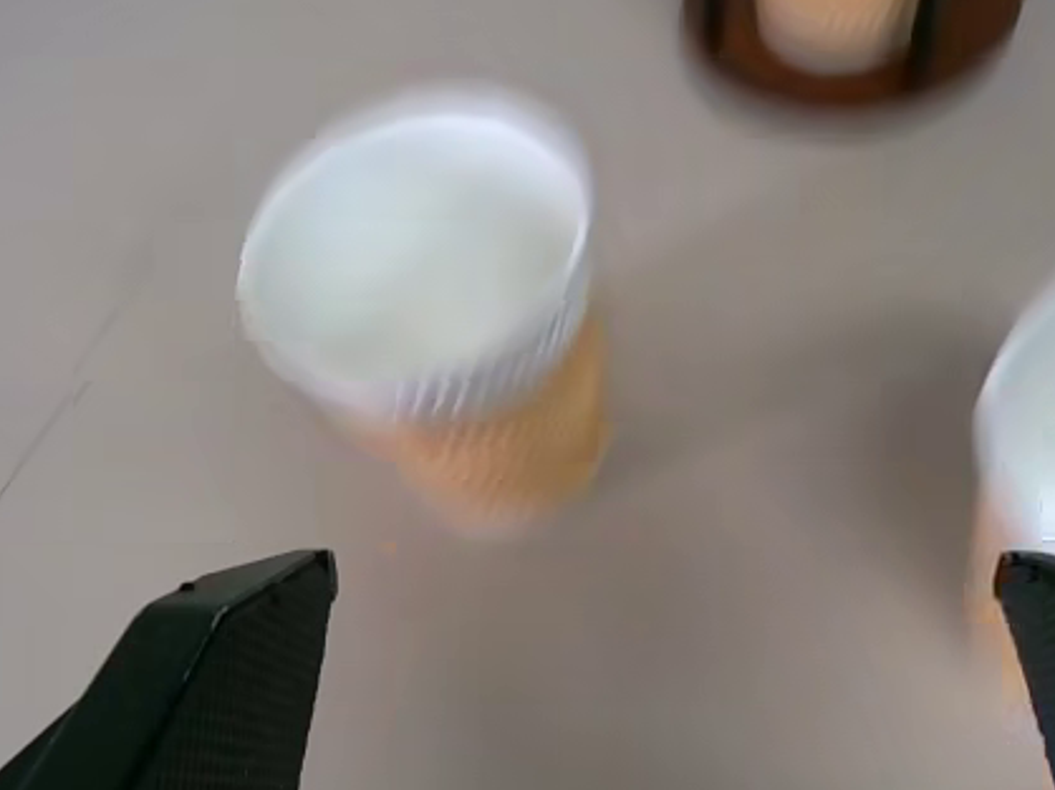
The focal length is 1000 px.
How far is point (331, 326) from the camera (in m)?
0.223
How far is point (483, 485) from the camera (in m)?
0.220
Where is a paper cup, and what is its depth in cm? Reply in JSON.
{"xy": [420, 243], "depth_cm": 23.0}
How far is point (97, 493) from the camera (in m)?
0.292
